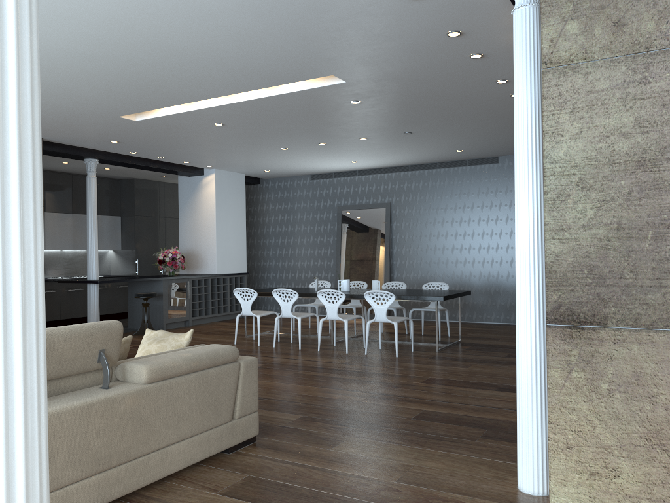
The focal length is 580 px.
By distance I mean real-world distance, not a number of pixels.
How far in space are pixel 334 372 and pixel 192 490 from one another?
3203 millimetres

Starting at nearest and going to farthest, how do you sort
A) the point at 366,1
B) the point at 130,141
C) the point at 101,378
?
the point at 101,378
the point at 366,1
the point at 130,141

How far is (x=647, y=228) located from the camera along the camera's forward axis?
2.10 metres

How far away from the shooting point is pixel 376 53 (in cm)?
495

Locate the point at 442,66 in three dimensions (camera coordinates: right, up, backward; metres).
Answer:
(0.99, 1.70, -5.32)

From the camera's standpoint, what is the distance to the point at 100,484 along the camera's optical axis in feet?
9.51

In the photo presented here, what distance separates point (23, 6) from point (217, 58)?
4685mm

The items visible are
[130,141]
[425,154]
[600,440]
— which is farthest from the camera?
[425,154]

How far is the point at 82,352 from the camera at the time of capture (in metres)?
3.03

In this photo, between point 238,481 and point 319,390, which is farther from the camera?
point 319,390

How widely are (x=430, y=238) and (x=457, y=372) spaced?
16.7 ft

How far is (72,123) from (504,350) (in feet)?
20.5

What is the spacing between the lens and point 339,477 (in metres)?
3.36

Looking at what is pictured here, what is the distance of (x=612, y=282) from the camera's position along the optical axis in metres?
2.16

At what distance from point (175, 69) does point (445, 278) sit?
6.97m

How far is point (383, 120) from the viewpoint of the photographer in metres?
7.43

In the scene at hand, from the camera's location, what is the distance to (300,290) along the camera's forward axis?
9.12m

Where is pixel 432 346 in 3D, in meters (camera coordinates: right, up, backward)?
(1.34, -1.31, -8.03)

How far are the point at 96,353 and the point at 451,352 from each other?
527 centimetres

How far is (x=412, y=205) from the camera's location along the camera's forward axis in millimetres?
11224

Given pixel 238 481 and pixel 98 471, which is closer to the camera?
pixel 98 471

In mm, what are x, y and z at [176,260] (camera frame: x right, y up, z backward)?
(-2916, -174, -10662)

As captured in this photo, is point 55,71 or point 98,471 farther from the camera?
point 55,71
